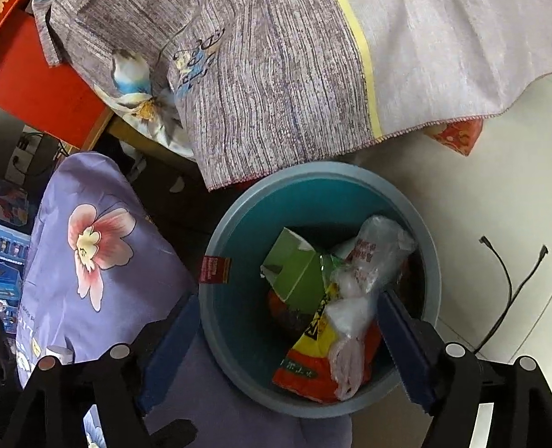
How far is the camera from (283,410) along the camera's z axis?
0.666 feet

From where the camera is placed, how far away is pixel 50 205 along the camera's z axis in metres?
0.441

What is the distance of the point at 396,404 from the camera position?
1.613 ft

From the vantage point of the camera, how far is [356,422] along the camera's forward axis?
1.712ft

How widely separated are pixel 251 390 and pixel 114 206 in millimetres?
306

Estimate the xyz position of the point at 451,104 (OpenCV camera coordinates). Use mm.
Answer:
(195, -135, 245)

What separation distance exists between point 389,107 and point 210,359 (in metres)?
0.318

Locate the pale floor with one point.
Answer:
(541, 185)

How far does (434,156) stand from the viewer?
0.606 m

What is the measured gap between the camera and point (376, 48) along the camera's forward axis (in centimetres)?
22.4

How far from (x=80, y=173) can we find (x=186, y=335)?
470 mm

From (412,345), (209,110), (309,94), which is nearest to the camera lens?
(412,345)

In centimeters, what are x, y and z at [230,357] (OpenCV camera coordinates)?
(-4.6, 13.2, 25.2)

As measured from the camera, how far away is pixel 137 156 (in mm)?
600

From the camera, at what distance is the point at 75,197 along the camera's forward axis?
1.177 feet

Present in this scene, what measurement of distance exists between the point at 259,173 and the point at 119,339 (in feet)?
0.765

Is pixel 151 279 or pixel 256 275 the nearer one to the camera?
pixel 151 279
